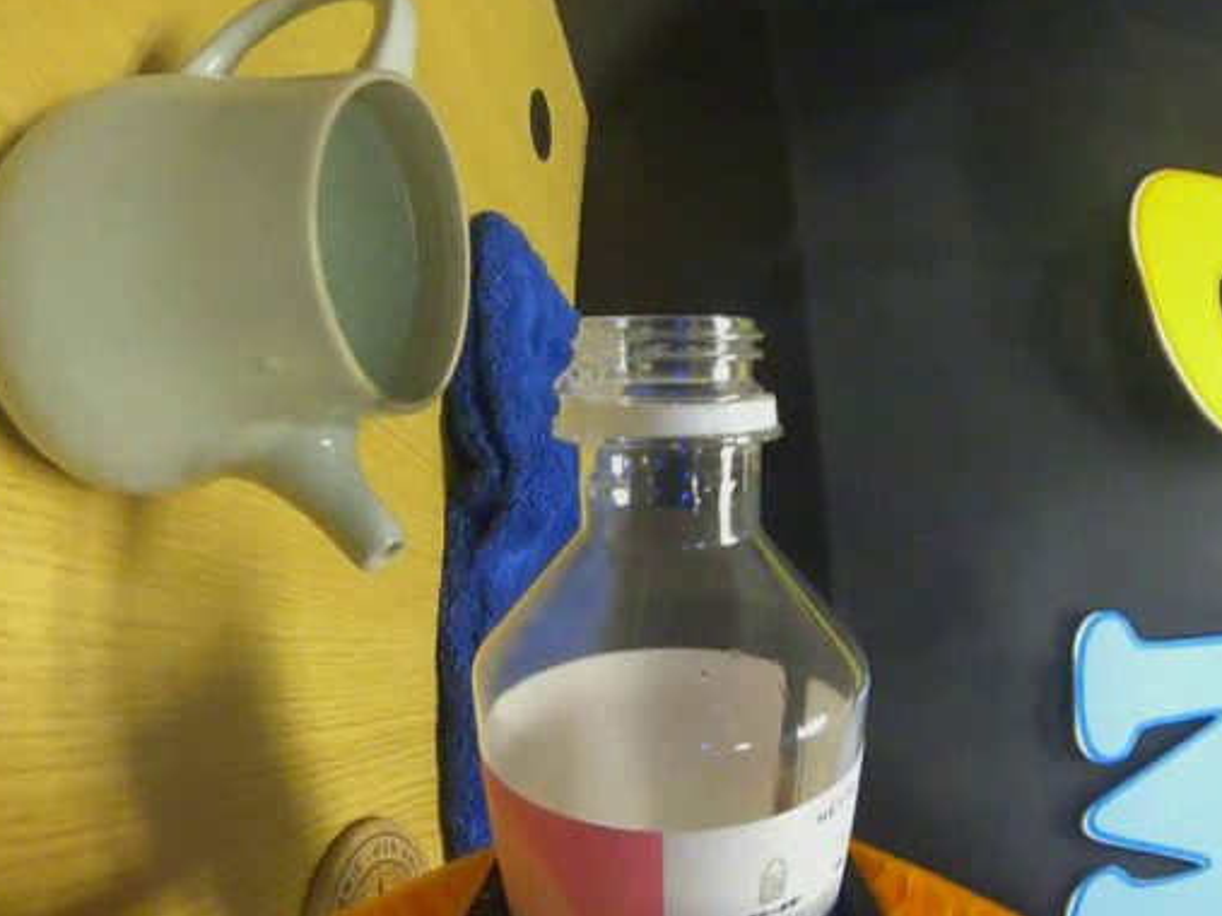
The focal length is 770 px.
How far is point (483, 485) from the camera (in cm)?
29.8
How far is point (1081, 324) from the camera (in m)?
0.524
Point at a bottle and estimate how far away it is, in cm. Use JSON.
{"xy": [668, 676], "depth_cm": 8.9}
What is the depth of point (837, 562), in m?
0.499
